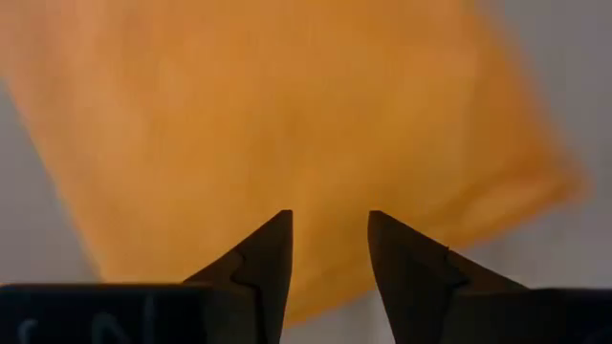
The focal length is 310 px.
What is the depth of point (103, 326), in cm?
3.6
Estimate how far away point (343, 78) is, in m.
0.129
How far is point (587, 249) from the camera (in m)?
0.119
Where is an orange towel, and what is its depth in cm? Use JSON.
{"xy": [288, 125], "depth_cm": 13.2}
